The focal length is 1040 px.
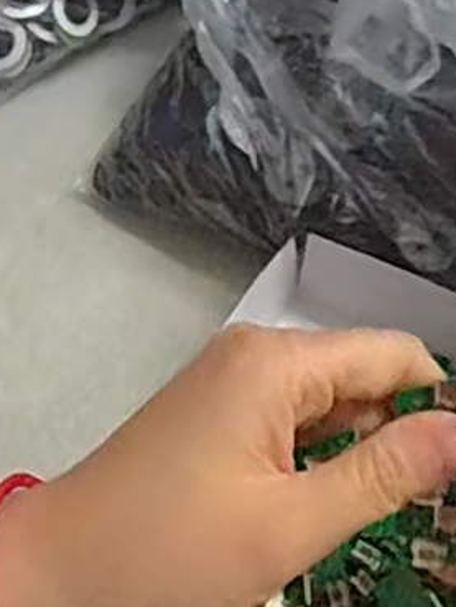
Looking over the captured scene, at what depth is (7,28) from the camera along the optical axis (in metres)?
0.491

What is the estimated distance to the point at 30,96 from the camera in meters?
0.516

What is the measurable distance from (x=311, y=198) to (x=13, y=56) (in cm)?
16.8

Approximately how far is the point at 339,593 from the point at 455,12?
0.646 ft

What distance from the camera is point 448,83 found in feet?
1.442

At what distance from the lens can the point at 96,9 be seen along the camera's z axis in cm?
50.4

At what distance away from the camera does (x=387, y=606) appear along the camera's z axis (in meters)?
0.356

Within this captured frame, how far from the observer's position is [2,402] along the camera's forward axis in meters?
0.430

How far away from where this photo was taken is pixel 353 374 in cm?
28.6

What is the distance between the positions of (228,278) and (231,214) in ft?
0.089

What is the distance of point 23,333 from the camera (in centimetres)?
45.1

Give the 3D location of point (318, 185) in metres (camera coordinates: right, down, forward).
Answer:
(0.038, -0.050, 0.438)

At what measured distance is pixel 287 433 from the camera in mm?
285

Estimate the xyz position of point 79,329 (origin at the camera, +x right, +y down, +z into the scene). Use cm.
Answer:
(-6.3, 1.1, 45.0)

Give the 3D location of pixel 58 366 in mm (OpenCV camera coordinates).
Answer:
(-70, 26, 439)
